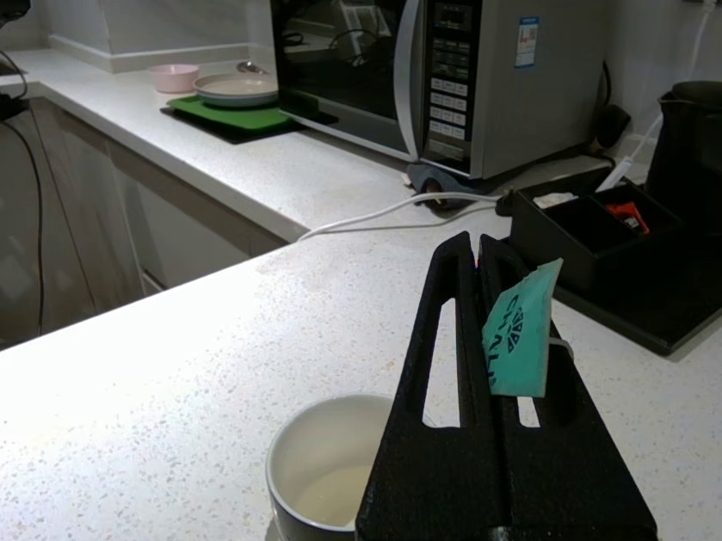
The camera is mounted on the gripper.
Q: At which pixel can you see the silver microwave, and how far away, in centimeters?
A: (434, 70), 77.3 cm
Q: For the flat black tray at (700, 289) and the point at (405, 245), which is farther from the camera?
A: The point at (405, 245) sits farther back.
